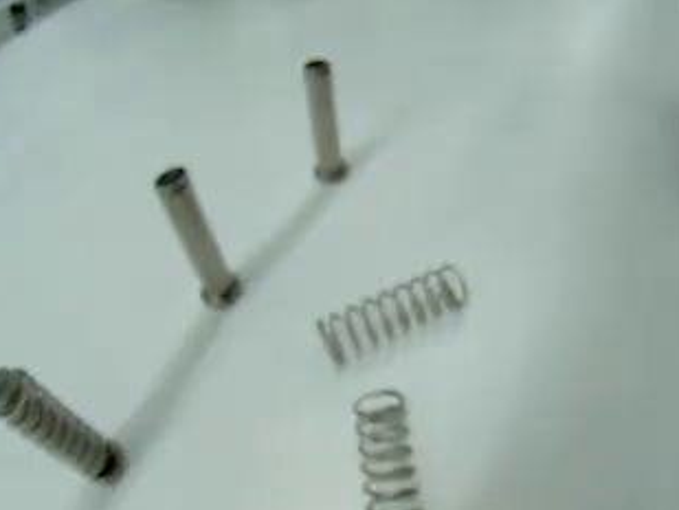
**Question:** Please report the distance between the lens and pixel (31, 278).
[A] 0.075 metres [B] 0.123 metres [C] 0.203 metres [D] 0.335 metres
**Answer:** C

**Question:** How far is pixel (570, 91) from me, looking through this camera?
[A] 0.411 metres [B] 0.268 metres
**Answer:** B

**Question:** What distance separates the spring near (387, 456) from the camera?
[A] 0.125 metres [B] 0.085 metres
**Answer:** A

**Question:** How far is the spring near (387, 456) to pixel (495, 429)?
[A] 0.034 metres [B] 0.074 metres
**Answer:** A

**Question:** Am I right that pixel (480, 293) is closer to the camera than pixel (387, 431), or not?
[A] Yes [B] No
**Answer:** B

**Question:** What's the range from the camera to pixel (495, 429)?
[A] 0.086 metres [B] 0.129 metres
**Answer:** B

